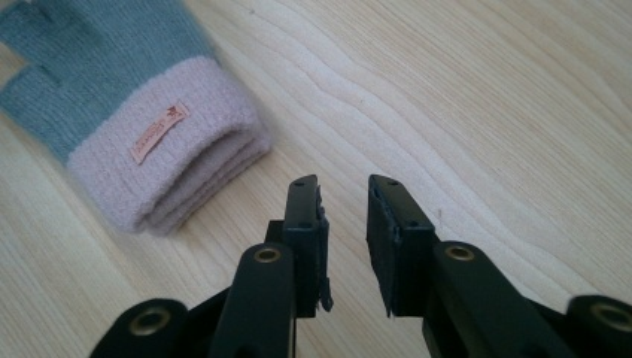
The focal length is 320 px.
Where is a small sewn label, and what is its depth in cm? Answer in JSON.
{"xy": [176, 112], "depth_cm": 14.0}
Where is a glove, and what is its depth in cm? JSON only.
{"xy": [91, 79], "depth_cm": 17.4}
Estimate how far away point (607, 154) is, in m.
0.184
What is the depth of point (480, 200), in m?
0.175
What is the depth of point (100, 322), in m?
0.153
